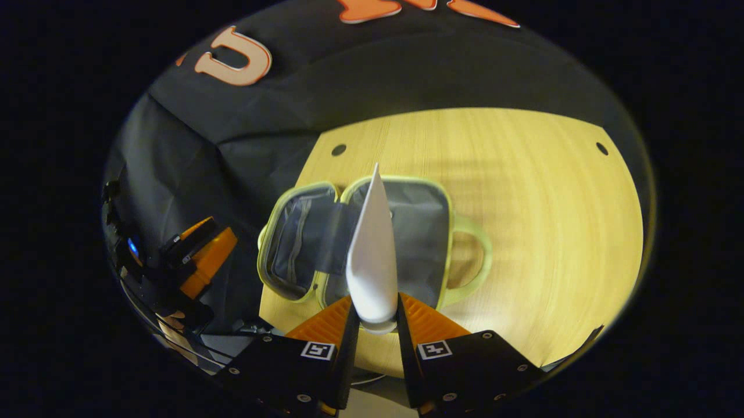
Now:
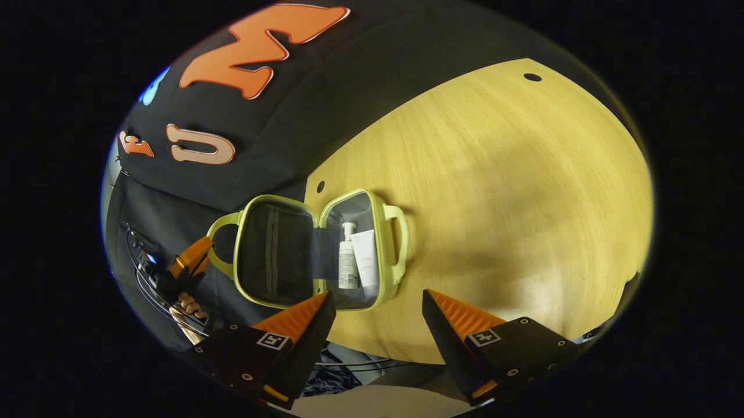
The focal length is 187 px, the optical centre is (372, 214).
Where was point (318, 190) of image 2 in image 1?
[334, 153]
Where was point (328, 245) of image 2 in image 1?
[344, 230]
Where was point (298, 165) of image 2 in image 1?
[324, 116]
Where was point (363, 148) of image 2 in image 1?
[416, 128]
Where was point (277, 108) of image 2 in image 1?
[359, 42]
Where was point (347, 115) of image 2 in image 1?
[422, 88]
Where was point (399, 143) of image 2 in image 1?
[466, 142]
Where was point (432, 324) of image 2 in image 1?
on the gripper
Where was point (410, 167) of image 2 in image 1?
[476, 173]
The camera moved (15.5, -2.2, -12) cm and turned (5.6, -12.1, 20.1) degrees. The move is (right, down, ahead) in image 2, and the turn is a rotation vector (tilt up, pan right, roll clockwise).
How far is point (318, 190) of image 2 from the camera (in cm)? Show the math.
Match in image 1: (334, 153)
Lens distortion: too large to triangulate
Depth ≈ 71.6 cm
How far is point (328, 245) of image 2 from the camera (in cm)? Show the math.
Match in image 1: (344, 230)
Lens distortion: small
Without the rotation = (344, 230) rotated by (-5.6, 12.1, -20.1) degrees = (393, 250)
Parallax in x = 393 - 328 = 65 px
Pixels from centre = 393 - 372 = 21 px
Depth = (focal length * move right - pixels from centre * move ahead) / parallax = (187 * 15.5 - 21 * (-12)) / 65 = (2898.5 - (-252)) / 65 = 3150.5 / 65 = 48.5 cm
